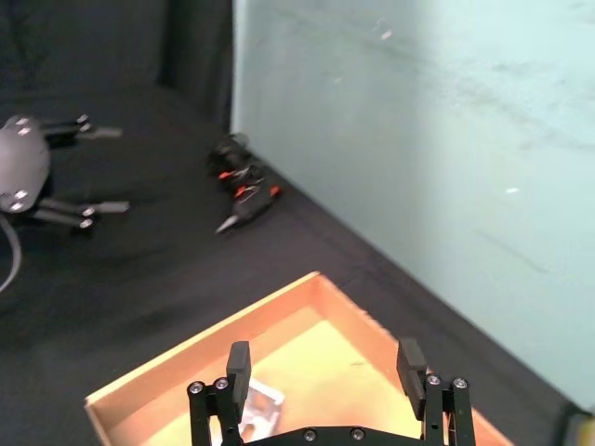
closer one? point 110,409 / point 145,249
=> Point 110,409.
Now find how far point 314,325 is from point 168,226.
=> ~7.7 inches.
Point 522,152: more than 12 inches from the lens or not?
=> Yes.
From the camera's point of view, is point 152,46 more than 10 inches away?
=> Yes.
